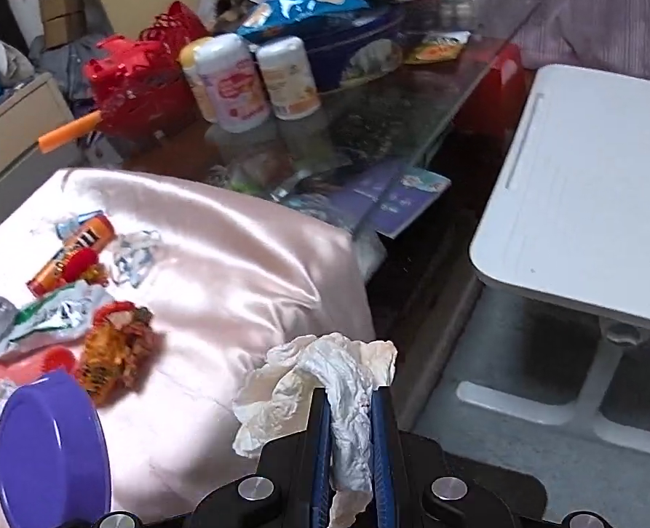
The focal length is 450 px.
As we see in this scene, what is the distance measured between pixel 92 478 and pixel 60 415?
24mm

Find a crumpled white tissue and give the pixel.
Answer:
(318, 377)

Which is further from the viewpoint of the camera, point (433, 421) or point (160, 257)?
point (433, 421)

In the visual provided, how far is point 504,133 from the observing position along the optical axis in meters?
0.657

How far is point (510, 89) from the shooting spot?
0.643 metres

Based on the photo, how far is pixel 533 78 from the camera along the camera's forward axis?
71.2cm

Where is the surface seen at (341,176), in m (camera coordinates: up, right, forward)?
(0.073, 0.014, 0.370)

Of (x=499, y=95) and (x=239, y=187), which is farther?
(x=499, y=95)

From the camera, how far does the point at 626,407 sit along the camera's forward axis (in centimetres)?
50.2

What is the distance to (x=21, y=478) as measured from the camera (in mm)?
123

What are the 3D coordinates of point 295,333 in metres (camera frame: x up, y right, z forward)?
(-0.042, -0.018, 0.267)

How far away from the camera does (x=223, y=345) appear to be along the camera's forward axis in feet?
0.848

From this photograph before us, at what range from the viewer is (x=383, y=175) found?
0.357 metres

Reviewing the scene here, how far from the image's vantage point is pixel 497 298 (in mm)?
704

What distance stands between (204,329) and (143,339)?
4.0 cm

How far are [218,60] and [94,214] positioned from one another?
20.2 cm

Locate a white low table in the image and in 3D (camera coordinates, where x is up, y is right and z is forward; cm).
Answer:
(623, 195), at (8.8, 35.1, 44.2)

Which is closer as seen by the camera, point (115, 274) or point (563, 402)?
point (115, 274)

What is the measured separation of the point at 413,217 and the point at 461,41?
0.885 ft
